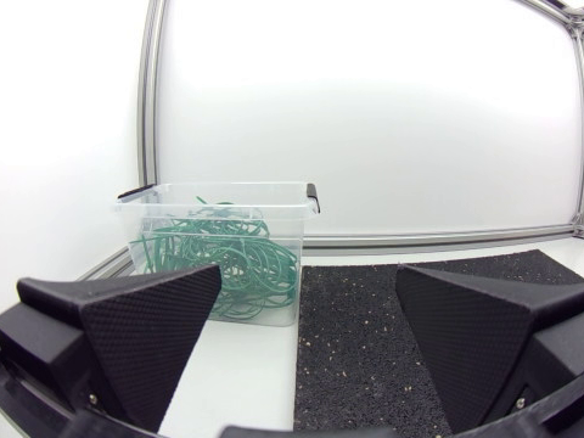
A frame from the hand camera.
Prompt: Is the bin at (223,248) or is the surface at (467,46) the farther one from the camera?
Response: surface at (467,46)

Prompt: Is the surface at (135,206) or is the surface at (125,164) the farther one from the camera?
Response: surface at (125,164)

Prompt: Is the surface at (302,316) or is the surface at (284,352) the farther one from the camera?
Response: surface at (302,316)

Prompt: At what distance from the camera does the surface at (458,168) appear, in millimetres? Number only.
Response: 584

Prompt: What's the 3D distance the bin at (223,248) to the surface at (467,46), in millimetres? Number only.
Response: 722

